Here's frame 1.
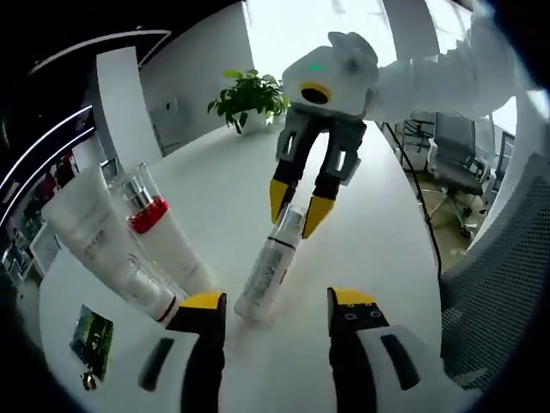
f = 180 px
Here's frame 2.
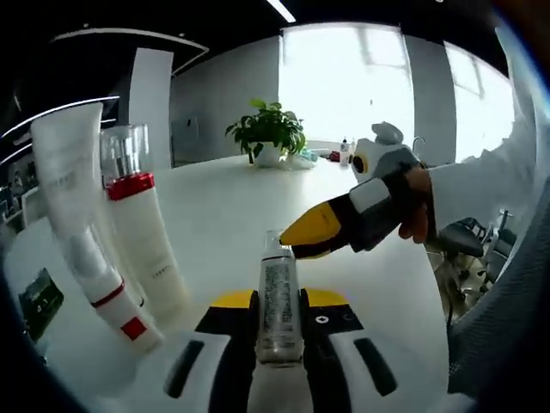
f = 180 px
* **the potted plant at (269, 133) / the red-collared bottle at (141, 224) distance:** 761 millimetres
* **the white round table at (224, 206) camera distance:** 386 millimetres
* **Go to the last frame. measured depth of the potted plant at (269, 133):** 777 millimetres
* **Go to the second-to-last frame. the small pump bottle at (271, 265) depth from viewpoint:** 155 millimetres
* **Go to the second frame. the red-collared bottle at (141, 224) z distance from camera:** 100 millimetres
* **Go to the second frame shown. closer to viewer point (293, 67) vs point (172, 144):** point (293, 67)
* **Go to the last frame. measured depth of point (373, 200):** 128 millimetres
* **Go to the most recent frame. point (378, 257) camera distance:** 222 millimetres
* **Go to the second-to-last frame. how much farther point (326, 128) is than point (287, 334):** 31 millimetres
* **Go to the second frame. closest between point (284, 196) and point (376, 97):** point (284, 196)
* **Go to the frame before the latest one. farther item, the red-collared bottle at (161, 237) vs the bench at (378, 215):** the bench
